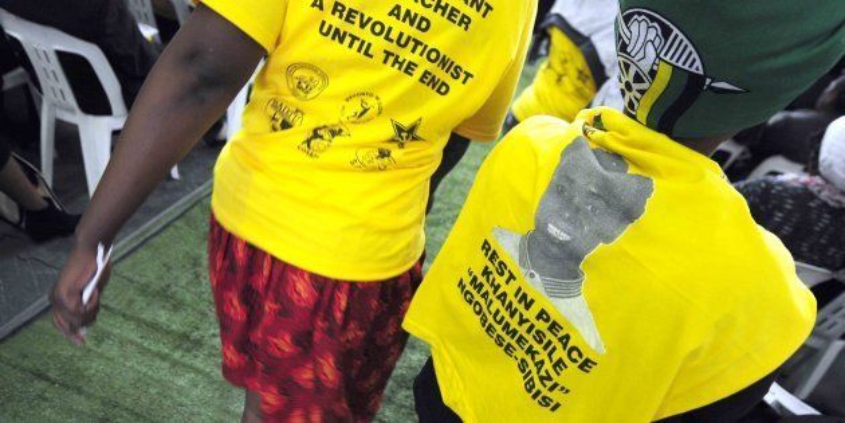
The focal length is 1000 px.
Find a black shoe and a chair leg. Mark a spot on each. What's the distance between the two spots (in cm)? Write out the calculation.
Black shoe: pixel (48, 222), depth ≈ 306.0 cm
Chair leg: pixel (47, 140), depth ≈ 323.3 cm
Offset across the image ≈ 27.1 cm
Depth offset = 323.3 − 306.0 = 17.3 cm
Total distance = √(offset across the image² + depth offset²) = √(27.1² + 17.3²) = 32.2 cm
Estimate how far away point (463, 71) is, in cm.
177.1
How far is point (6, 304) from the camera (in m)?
2.786
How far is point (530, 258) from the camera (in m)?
1.668
